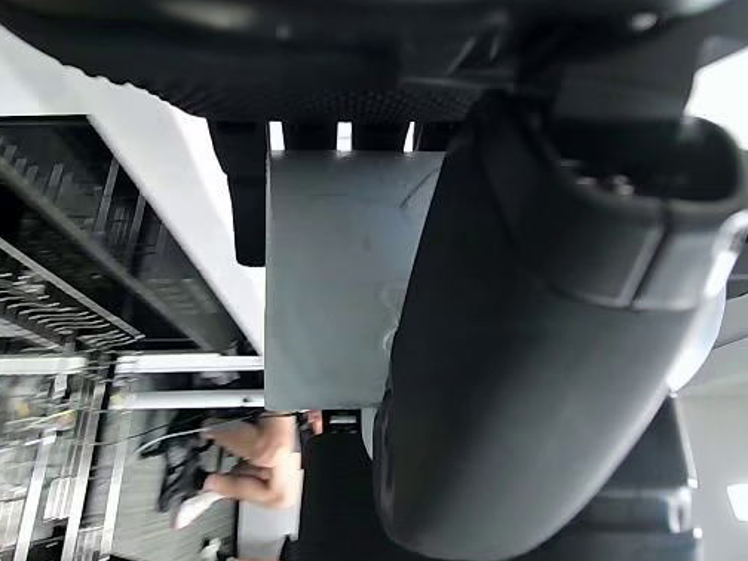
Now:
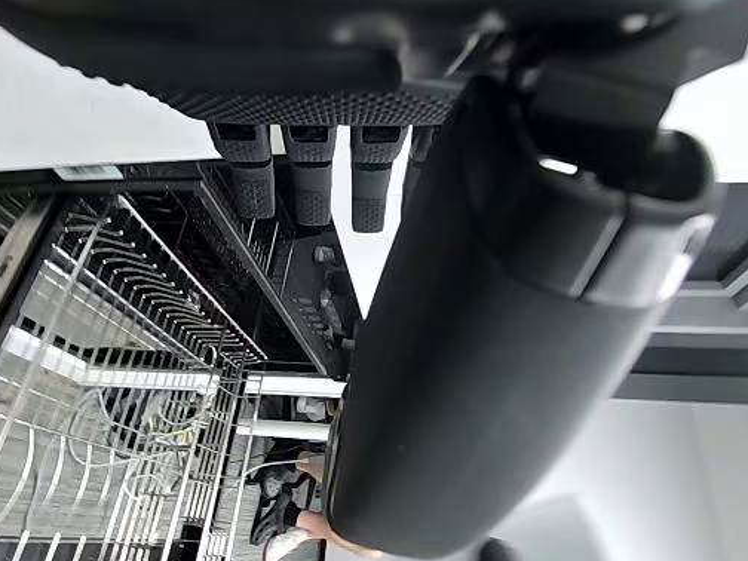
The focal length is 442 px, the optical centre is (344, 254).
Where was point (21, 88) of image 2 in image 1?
out of view
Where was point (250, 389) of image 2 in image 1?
[123, 370]
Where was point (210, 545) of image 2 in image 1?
[75, 544]
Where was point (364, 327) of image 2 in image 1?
on the gripper
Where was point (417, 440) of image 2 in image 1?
on the gripper
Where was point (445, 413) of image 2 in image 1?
on the gripper
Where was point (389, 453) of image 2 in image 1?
on the gripper
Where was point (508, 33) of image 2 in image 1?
on the gripper
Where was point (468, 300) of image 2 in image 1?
on the gripper
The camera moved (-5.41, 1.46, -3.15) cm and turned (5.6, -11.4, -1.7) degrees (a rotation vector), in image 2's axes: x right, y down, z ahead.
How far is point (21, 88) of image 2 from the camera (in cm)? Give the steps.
In image 1: out of view, so can't triangulate
Depth ≈ 29.3 cm
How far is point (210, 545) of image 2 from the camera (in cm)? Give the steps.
In image 1: (75, 544)
Lens distortion: small
With the camera's turn undone = (75, 544) rotated by (-5.6, 11.4, 1.7) degrees = (162, 570)
Shift in x = 162 - 210 = -48 px
Pixels from centre = 162 - 344 = -182 px
Depth = (focal length * move right - pixels from centre * move ahead) / shift = (442 * (-5.41) - (-182) * (-3.15)) / (-48) = (-2391.22 - 573.3) / (-48) = -2964.52 / (-48) = 61.8 cm
